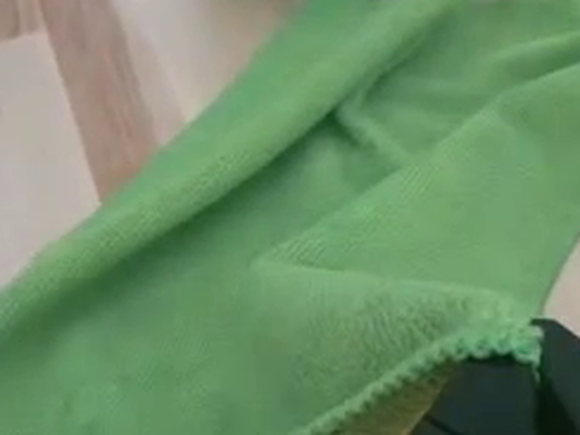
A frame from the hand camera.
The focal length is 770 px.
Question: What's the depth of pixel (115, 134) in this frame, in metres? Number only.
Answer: 0.360

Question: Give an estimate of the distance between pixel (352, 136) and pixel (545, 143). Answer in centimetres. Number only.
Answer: 8.1

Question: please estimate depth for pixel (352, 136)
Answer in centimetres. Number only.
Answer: 33.0

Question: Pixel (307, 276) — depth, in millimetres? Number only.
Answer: 269

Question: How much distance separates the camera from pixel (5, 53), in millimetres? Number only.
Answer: 408

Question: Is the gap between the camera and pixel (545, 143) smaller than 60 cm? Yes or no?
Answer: yes

